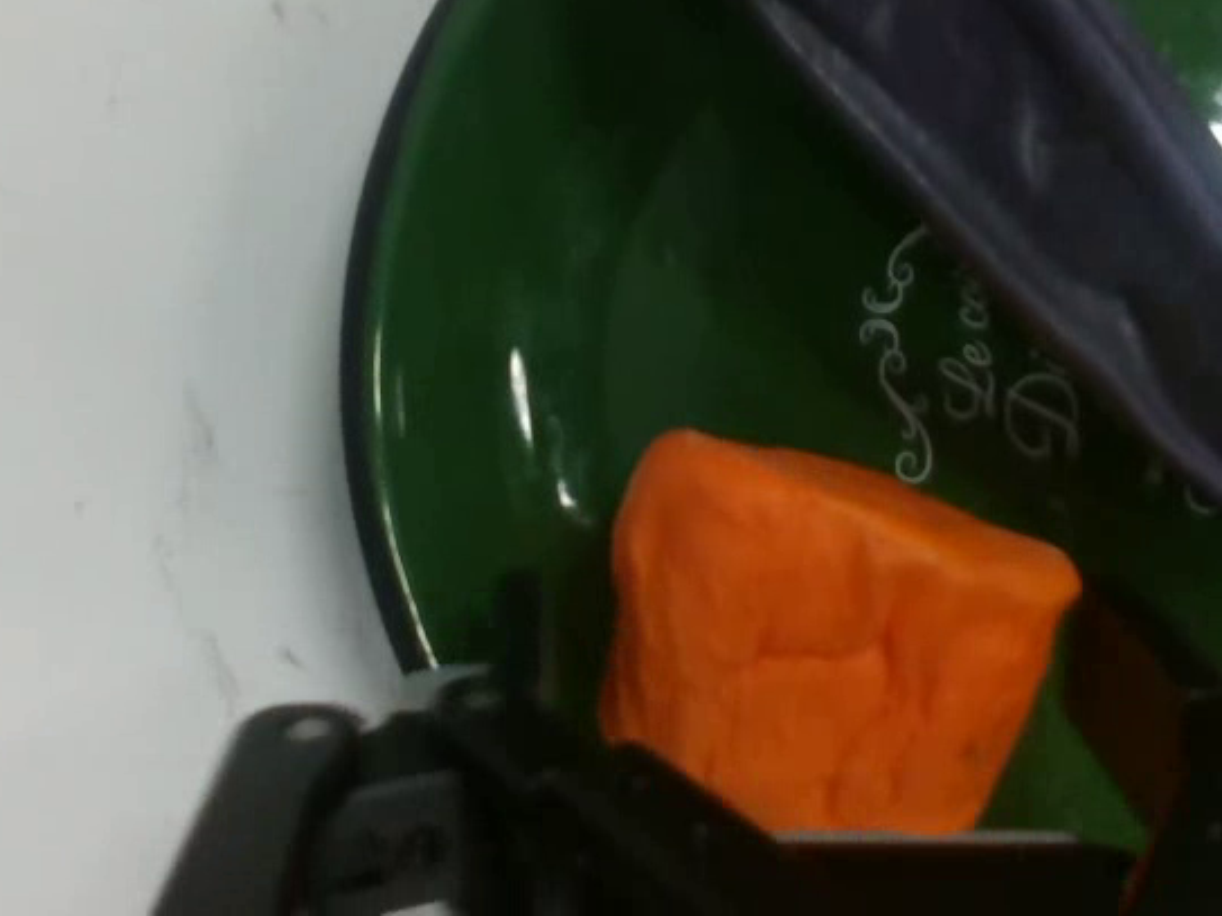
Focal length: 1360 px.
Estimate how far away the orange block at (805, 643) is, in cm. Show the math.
Real size: about 5.8 cm
Edge pixels: (610, 562), (1021, 734)
Size in the image = sqrt((1021 - 610)^2 + (734 - 562)^2) = 446 px
Depth = focal length * real size / size in the image = 1360 * 5.8 / 446 = 17.7 cm
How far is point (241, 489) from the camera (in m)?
0.247
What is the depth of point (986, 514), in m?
0.225
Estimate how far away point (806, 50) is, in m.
0.195
